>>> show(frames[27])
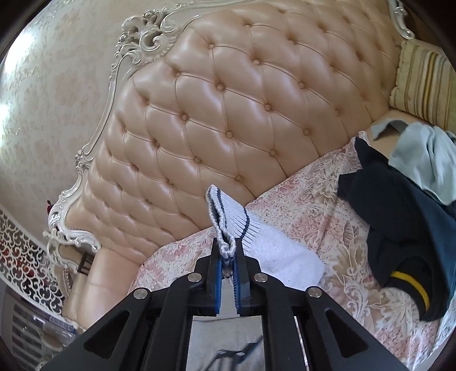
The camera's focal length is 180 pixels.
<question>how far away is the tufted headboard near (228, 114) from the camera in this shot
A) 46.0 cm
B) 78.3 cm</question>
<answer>A</answer>
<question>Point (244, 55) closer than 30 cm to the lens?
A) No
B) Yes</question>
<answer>A</answer>
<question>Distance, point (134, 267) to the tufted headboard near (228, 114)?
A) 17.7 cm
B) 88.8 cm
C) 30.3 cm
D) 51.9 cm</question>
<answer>B</answer>
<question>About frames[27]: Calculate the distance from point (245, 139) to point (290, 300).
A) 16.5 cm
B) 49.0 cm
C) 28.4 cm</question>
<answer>B</answer>
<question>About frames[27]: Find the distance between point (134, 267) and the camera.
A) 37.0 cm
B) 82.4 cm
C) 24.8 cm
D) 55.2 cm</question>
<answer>B</answer>
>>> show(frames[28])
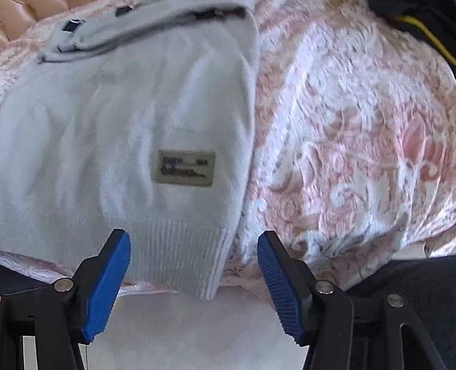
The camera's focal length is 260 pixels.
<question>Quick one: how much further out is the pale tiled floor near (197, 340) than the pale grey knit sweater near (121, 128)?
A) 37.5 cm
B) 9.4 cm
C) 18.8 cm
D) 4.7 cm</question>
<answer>A</answer>
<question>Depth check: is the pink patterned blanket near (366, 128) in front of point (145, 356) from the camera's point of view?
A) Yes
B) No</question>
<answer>A</answer>
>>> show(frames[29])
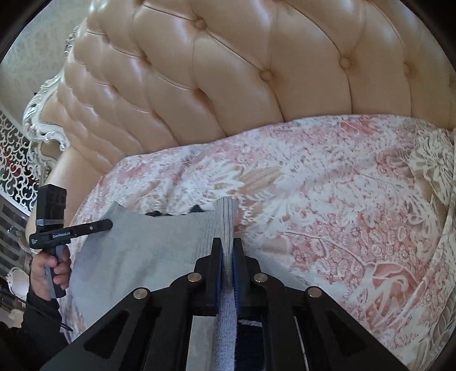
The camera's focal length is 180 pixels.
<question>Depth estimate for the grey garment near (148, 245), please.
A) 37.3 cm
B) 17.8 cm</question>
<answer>B</answer>
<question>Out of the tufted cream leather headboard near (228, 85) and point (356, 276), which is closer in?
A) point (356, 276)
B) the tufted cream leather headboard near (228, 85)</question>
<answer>A</answer>
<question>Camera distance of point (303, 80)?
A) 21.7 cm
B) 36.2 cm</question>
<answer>A</answer>
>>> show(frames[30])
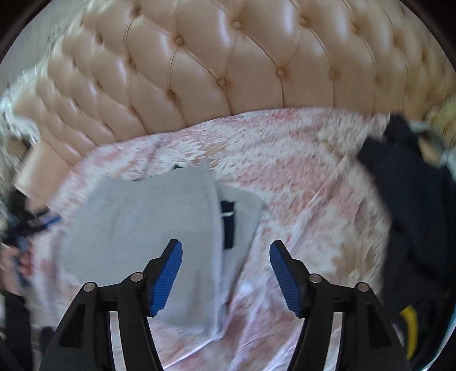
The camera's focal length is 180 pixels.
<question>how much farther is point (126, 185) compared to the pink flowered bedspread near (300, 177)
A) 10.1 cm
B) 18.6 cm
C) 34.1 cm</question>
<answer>A</answer>
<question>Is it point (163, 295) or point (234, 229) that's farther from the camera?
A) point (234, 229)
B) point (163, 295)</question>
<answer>A</answer>
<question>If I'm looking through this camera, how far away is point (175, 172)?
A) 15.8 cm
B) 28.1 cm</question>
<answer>B</answer>
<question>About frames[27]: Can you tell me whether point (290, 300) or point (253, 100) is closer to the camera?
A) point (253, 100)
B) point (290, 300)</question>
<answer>B</answer>
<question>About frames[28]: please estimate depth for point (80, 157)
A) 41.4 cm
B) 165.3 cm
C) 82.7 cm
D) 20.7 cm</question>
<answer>D</answer>
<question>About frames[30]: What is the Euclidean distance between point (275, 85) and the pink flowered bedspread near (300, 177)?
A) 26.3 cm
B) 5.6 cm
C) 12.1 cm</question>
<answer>A</answer>
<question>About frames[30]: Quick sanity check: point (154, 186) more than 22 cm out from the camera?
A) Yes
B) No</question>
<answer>A</answer>
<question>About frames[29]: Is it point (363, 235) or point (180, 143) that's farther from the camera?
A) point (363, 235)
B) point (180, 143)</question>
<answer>B</answer>
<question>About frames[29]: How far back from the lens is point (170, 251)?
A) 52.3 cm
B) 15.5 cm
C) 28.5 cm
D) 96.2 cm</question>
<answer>B</answer>
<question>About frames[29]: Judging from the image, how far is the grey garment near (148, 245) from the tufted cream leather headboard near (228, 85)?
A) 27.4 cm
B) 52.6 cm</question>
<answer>A</answer>
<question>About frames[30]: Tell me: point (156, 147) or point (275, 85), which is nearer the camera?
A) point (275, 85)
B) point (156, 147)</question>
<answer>A</answer>
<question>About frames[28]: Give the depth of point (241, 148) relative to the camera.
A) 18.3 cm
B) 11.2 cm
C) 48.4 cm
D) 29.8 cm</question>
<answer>A</answer>
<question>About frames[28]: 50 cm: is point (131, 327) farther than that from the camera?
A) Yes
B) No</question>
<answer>A</answer>
